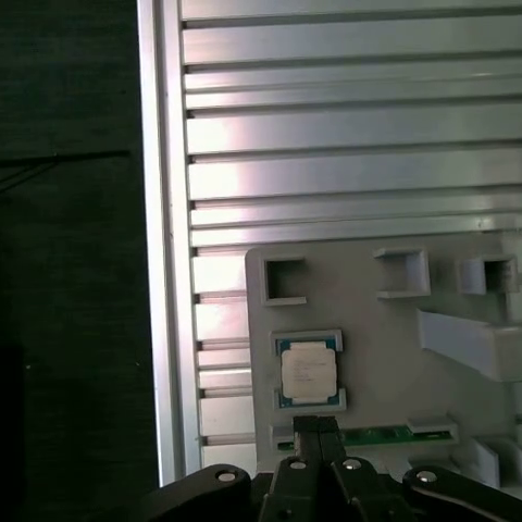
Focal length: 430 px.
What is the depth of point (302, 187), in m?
0.371
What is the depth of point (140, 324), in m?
1.194
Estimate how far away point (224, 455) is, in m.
0.360
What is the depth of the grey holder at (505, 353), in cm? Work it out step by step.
Real size ≈ 2.8 cm
Edges: (475, 370), (483, 321)
Size in the image = sqrt((483 - 475)^2 + (370 - 321)^2) = 50 px
Distance from the camera = focal length * real size / size in the image = 430 * 2.8 / 50 = 24.1 cm
